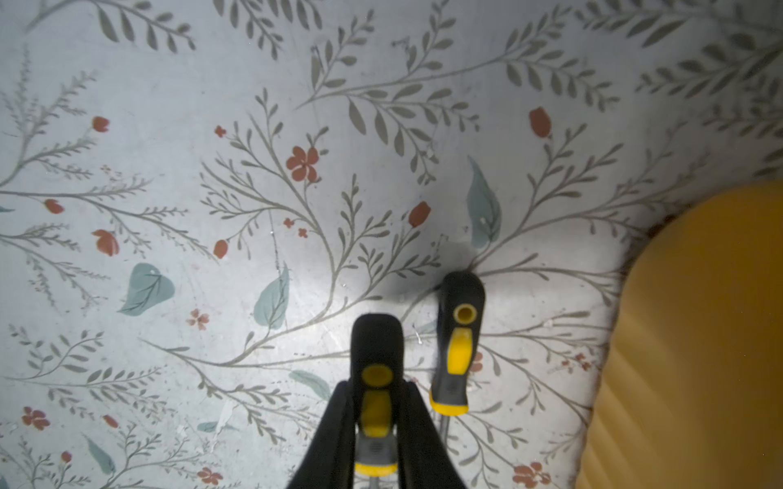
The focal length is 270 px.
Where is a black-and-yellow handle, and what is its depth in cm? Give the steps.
Location: (461, 308)
Opposite edges: (437, 341), (477, 345)
Size in the image = sqrt((477 - 437)^2 + (345 - 341)^2) = 40 px
Physical size: about 1.5 cm
Depth = focal length * physical size / size in the image = 270 * 1.5 / 40 = 10.1 cm
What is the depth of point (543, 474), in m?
0.14
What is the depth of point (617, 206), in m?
0.10
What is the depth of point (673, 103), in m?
0.09
